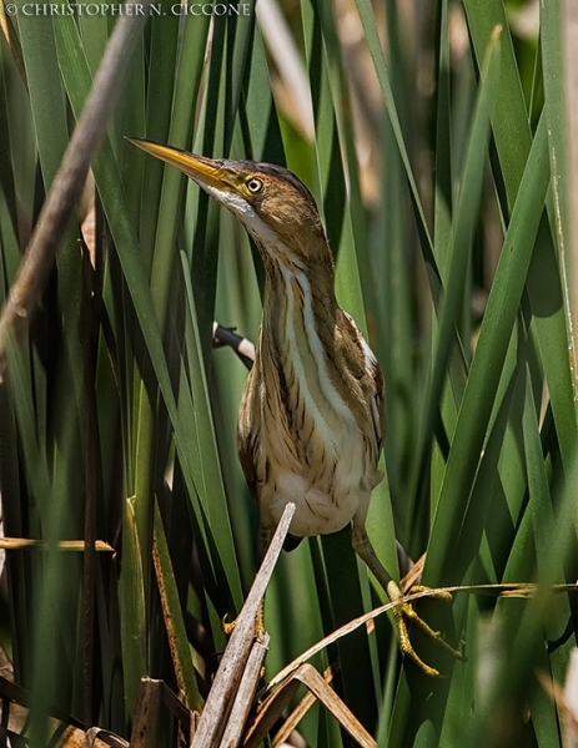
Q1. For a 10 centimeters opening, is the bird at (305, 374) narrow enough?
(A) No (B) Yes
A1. (B)

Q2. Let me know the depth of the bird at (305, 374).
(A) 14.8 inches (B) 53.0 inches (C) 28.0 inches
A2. (C)

